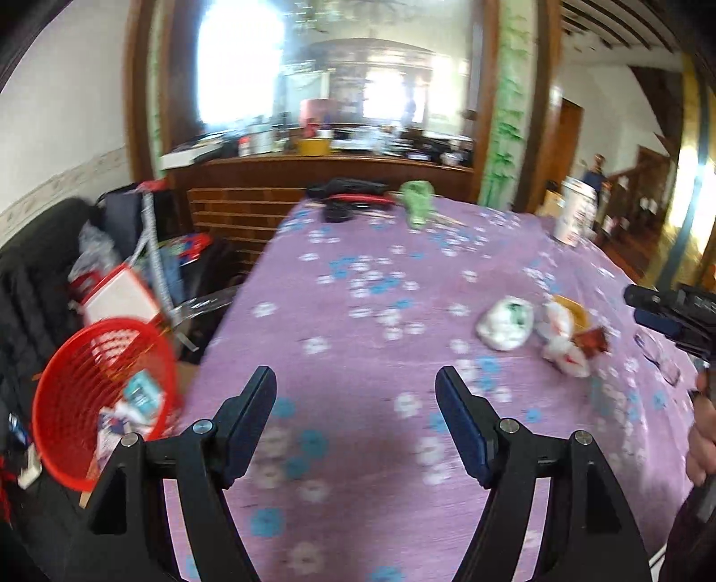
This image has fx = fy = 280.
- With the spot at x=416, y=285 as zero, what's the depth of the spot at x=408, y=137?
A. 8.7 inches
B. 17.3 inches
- B
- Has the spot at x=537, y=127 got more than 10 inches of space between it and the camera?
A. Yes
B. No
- A
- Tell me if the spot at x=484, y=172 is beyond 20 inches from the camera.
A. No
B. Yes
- B
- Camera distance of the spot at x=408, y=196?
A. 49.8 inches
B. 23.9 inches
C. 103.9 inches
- B
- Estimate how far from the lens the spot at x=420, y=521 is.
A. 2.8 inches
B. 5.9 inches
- B
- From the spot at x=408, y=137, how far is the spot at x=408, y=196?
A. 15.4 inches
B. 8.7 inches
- A
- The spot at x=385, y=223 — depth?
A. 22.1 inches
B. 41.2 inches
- A
